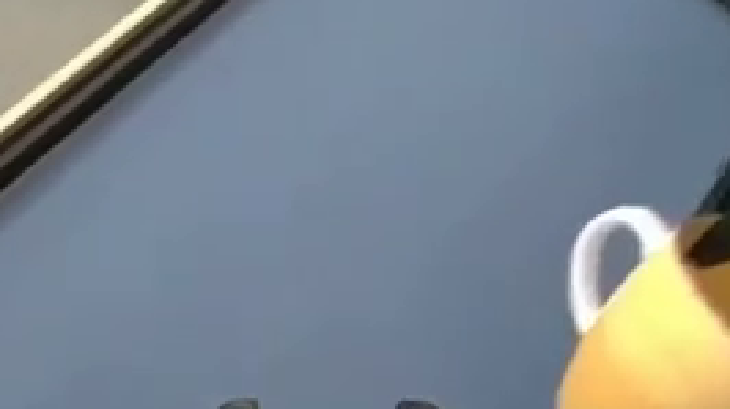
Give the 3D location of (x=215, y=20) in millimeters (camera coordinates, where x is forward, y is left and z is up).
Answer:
(621, 105, 127)

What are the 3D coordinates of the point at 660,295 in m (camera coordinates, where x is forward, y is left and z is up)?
(0.367, -0.115, -0.037)

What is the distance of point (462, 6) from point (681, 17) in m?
0.172

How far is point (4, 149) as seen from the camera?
19.86 inches

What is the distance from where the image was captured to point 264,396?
1.492 ft

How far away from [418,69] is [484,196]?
0.111 meters

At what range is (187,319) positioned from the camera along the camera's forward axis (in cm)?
47.3

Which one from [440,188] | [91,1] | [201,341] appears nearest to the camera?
[201,341]

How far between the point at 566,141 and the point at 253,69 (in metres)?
0.212

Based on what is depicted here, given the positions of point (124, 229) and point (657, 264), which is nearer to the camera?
point (657, 264)

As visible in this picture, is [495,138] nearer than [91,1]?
Yes

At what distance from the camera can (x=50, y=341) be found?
0.448 m

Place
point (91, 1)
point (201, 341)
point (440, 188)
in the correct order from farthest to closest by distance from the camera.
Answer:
point (91, 1)
point (440, 188)
point (201, 341)

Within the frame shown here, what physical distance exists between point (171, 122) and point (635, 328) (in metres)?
0.312

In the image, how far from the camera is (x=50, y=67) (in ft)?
5.693

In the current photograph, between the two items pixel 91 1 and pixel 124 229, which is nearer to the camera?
pixel 124 229

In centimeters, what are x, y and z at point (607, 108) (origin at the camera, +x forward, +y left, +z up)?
(64.3, -16.3, 6.4)

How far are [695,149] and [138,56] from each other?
376 mm

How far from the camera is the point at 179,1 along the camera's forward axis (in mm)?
606

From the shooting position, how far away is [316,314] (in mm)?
493

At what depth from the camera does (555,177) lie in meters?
0.593

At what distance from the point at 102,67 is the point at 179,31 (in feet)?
0.215

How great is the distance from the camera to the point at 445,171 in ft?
1.896
